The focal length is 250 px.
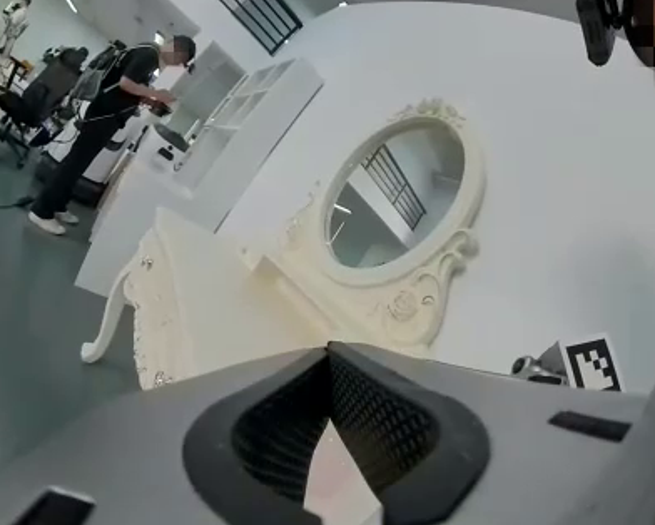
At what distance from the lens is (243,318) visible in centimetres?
50.5

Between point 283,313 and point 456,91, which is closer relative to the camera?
point 283,313

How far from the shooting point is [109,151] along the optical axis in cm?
178.2

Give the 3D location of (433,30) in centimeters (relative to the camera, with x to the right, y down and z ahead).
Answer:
(60.4, -127.3, 97.9)

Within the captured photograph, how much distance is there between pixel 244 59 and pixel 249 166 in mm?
2531

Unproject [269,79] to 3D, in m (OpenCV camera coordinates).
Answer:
(-0.410, -1.243, 1.426)

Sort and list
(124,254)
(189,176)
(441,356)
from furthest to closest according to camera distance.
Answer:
(189,176) → (124,254) → (441,356)

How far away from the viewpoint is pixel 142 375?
15.86 inches

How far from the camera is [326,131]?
1.182 m

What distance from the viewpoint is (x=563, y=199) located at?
1.549ft

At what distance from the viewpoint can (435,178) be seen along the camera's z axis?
2.295ft

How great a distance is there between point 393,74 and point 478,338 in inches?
49.11

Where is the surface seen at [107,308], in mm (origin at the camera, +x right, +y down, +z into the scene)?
(-832, 207, 801)

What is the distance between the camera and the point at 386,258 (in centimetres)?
70.6

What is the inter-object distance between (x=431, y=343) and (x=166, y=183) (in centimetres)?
149.9

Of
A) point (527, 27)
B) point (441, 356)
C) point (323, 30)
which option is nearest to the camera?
point (441, 356)

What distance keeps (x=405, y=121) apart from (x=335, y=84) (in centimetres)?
87.0

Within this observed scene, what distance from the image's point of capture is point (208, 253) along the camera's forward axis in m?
0.721

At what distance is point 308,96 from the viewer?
1.407 meters

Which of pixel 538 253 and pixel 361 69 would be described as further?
pixel 361 69

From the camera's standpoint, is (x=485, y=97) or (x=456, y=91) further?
(x=456, y=91)

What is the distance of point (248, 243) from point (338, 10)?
319.0 cm

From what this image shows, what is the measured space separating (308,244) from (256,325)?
1.333ft
